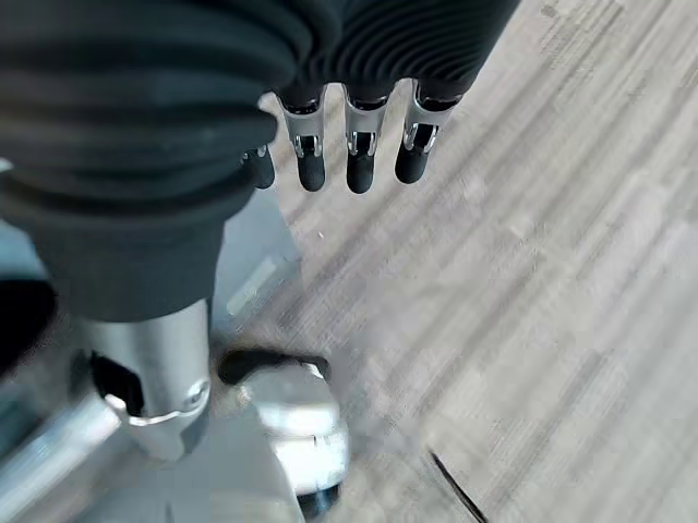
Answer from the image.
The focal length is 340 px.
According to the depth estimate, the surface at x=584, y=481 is 58.4 cm from the camera.
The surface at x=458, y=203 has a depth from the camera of 63.9 cm.
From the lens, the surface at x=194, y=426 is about 7.9 cm away.
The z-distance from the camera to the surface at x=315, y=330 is 61.1 cm.
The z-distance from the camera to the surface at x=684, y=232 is 63.3 cm.
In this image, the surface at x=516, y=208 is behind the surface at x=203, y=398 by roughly 55.9 cm.
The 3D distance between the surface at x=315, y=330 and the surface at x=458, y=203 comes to 35.4 cm.
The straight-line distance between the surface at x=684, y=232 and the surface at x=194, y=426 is 89.2 cm.
